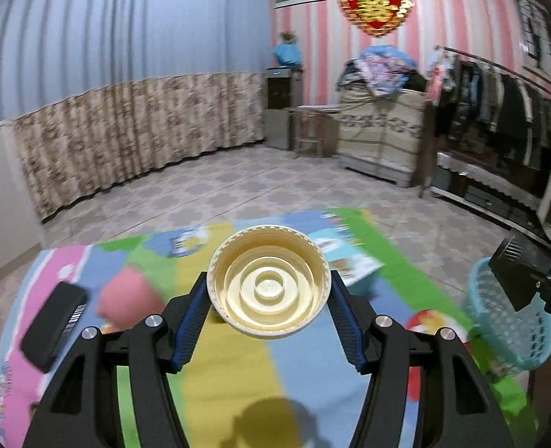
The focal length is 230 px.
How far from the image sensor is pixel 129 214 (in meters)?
1.403

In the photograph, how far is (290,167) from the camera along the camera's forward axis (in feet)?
7.144

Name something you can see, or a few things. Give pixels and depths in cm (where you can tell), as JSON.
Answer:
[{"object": "barcode", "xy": [75, 318]}, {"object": "round cream plastic lid", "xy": [268, 269], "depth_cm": 11.8}, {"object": "colourful play mat", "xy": [230, 374], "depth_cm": 19.3}, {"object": "basket", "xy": [509, 325]}]

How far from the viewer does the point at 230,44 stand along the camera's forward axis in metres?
2.023

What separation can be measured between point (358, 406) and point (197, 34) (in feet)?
9.139

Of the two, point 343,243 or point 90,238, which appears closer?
point 343,243

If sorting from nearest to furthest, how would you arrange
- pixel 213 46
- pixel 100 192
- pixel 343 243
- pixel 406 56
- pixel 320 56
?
pixel 343 243 → pixel 406 56 → pixel 100 192 → pixel 213 46 → pixel 320 56

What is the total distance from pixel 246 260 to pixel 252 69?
2.977 m

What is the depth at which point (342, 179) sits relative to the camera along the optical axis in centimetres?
195.1

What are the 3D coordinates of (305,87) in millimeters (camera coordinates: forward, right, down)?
(2492, 375, -1666)

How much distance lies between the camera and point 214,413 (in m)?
0.154

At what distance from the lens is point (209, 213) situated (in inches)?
56.28

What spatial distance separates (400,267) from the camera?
328 mm

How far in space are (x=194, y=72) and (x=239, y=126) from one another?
896 mm

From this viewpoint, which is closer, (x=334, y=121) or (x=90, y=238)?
(x=90, y=238)

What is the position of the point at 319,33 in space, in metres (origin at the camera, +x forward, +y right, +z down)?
(1.997, 0.535, -2.206)

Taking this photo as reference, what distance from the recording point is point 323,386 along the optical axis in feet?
0.599

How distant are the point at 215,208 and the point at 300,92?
1.902 m
